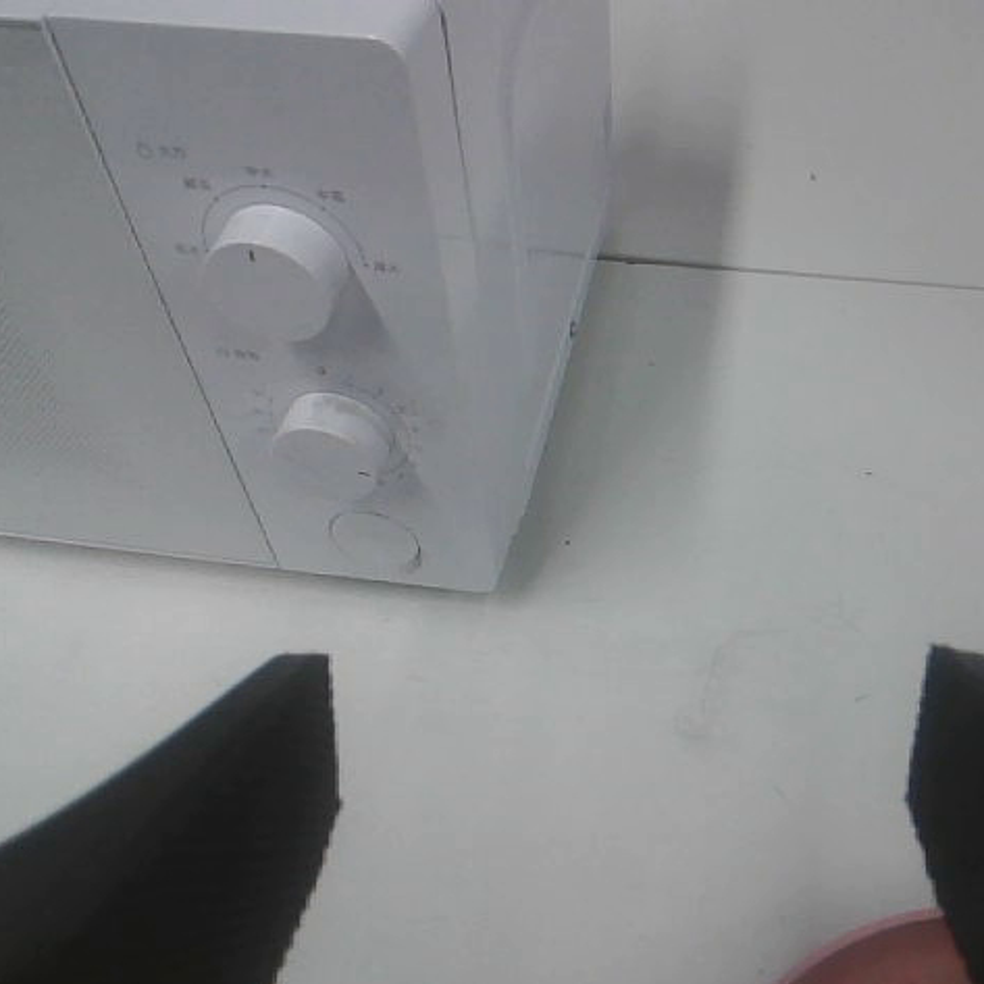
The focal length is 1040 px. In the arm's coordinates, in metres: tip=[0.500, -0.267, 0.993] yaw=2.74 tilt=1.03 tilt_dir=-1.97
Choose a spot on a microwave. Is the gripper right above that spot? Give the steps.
Microwave: at (489, 231)
Where the gripper would land: below the picture
Error right in the picture ≈ -0.041 m
Error up in the picture ≈ 0.224 m
Picture right, in the arm's axes = (cos(yaw), sin(yaw)) = (cos(2.74), sin(2.74)) = (-0.920, 0.391)
Picture up, in the arm's axes = (-sin(yaw), cos(yaw)) = (-0.391, -0.920)
Move = error right * picture right + error up * picture up = -0.041 * (-0.920, 0.391) + 0.224 * (-0.391, -0.920) = (-0.050, -0.222) m
New position = tip + move = (0.500, -0.267) + (-0.050, -0.222) = (0.450, -0.489) m
Distance to move = sqrt((-0.050)^2 + (-0.222)^2) = 0.228 m
Lined up (within 0.02 m)? 0.228 >= 0.02, so no
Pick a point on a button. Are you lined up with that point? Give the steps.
Button: at (373, 541)
Where the gripper would land: below the picture
Error right in the picture ≈ -0.091 m
Error up in the picture ≈ 0.176 m
Picture right, in the arm's axes = (cos(yaw), sin(yaw)) = (cos(2.74), sin(2.74)) = (-0.920, 0.391)
Picture up, in the arm's axes = (-sin(yaw), cos(yaw)) = (-0.391, -0.920)
Move = error right * picture right + error up * picture up = -0.091 * (-0.920, 0.391) + 0.176 * (-0.391, -0.920) = (0.015, -0.198) m
New position = tip + move = (0.500, -0.267) + (0.015, -0.198) = (0.515, -0.465) m
Distance to move = sqrt(0.015^2 + (-0.198)^2) = 0.199 m
Lined up (within 0.02 m)? 0.199 >= 0.02, so no
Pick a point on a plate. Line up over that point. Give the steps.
Plate: at (874, 966)
Where the gripper would land: below the picture
Error right in the picture ≈ 0.084 m
Error up in the picture ≈ 0.027 m
Picture right, in the arm's axes = (cos(yaw), sin(yaw)) = (cos(2.74), sin(2.74)) = (-0.920, 0.391)
Picture up, in the arm's axes = (-sin(yaw), cos(yaw)) = (-0.391, -0.920)
Move = error right * picture right + error up * picture up = 0.084 * (-0.920, 0.391) + 0.027 * (-0.391, -0.920) = (-0.088, 0.008) m
New position = tip + move = (0.500, -0.267) + (-0.088, 0.008) = (0.412, -0.259) m
Distance to move = sqrt((-0.088)^2 + 0.008^2) = 0.088 m
Already lined up (within 0.02 m)? 0.088 >= 0.02, so no
